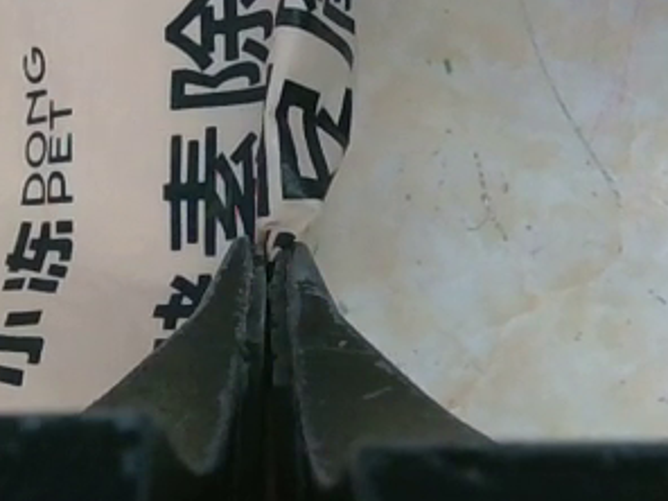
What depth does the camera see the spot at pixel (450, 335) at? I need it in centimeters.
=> 30.9 cm
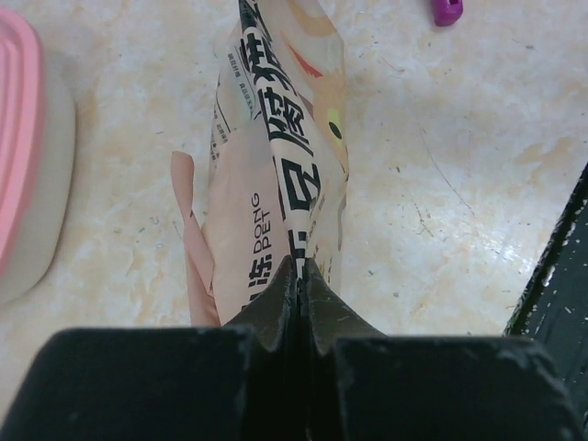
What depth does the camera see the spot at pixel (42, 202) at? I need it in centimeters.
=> 30.4 cm
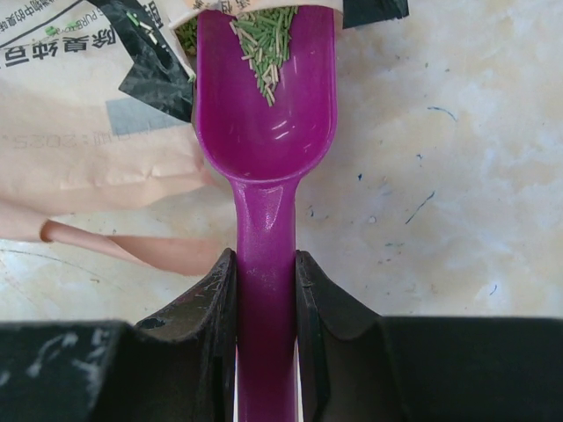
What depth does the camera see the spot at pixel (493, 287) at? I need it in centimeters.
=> 20.1 cm
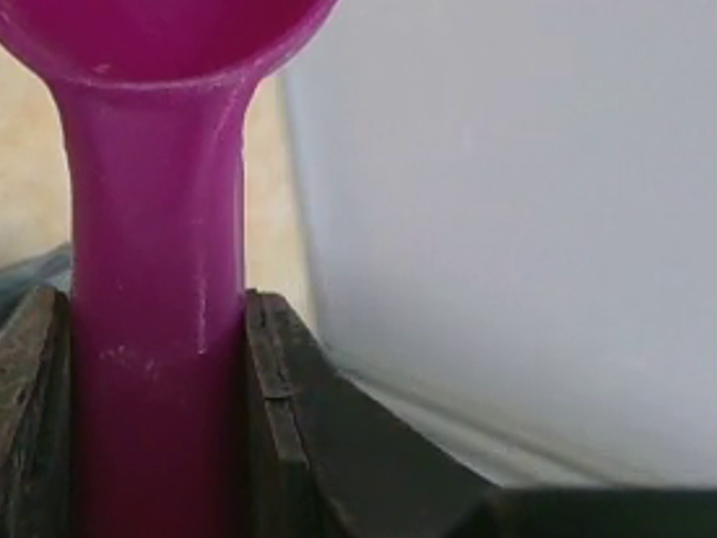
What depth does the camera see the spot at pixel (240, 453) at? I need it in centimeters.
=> 13.3 cm
